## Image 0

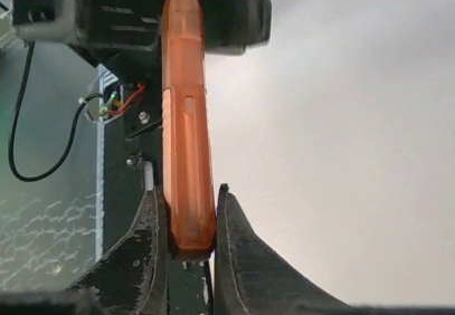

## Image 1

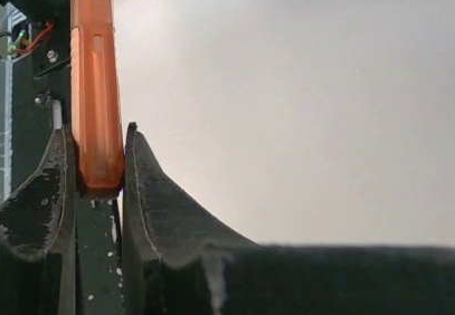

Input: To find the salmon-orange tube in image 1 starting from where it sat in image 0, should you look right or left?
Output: Left
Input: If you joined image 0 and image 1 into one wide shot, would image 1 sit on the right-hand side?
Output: Yes
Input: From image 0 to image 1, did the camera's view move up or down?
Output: Down
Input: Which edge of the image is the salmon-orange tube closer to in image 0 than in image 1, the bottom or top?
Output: Bottom
